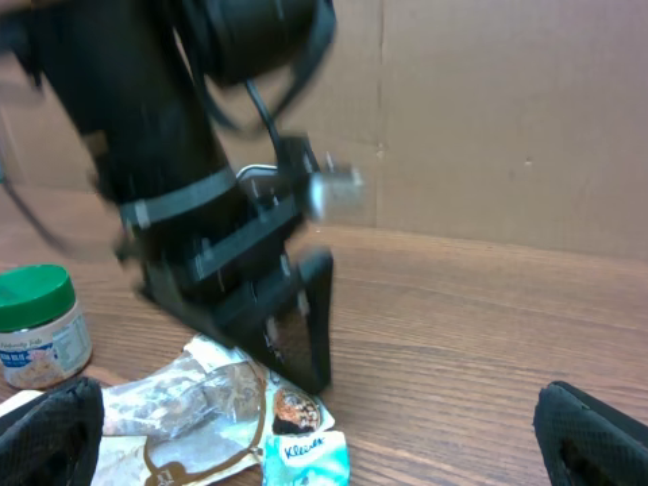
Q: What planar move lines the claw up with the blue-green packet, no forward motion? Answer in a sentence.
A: Lining up the fingers on the blue-green packet means moving them 1.6 centimeters left and 15.8 centimeters down.
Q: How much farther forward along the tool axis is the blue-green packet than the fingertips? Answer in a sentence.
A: Ignoring sideways offset, the blue-green packet is ahead of the fingertips along the gripper's pointing direction by 11.4 centimeters.
